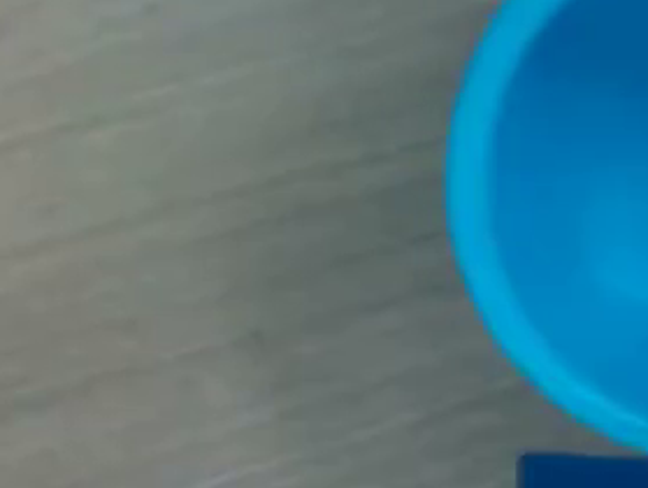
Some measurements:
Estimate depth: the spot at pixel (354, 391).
Approx. 0.325 m

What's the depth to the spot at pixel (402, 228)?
Approx. 0.314 m

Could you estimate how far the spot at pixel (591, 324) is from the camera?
Approx. 0.269 m

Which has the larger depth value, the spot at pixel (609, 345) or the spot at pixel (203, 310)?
The spot at pixel (203, 310)

